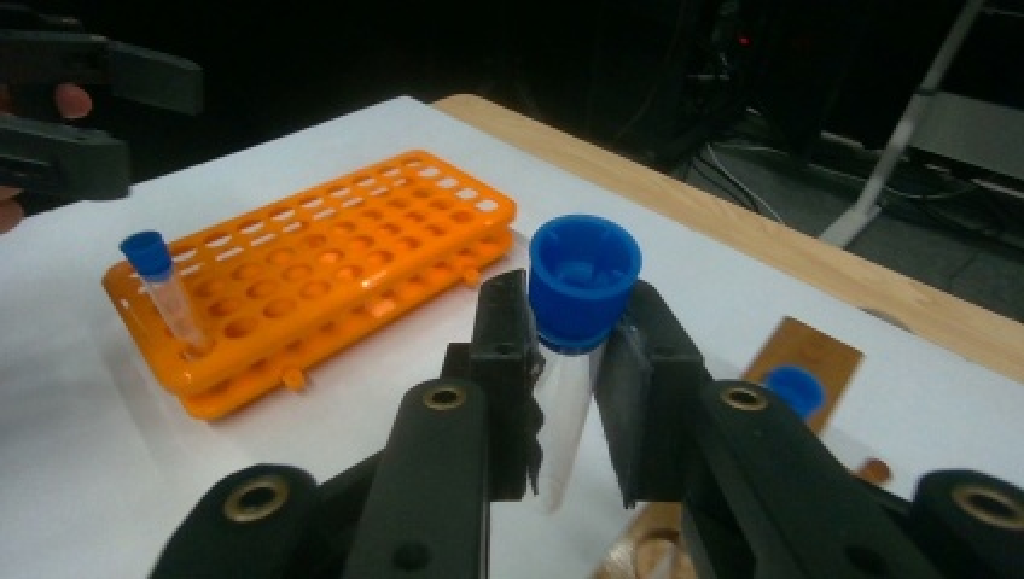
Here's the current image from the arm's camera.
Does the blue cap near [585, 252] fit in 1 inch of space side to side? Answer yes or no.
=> Yes.
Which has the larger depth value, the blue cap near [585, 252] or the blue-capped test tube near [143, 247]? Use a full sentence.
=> Of the blue cap near [585, 252] and the blue-capped test tube near [143, 247], the one sitting further away is the blue-capped test tube.
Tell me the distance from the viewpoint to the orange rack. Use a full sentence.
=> The z-distance from the camera to the orange rack is 12.7 inches.
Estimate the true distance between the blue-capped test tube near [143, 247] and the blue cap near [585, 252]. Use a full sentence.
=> The blue-capped test tube near [143, 247] and the blue cap near [585, 252] sit about 8.8 inches from each other.
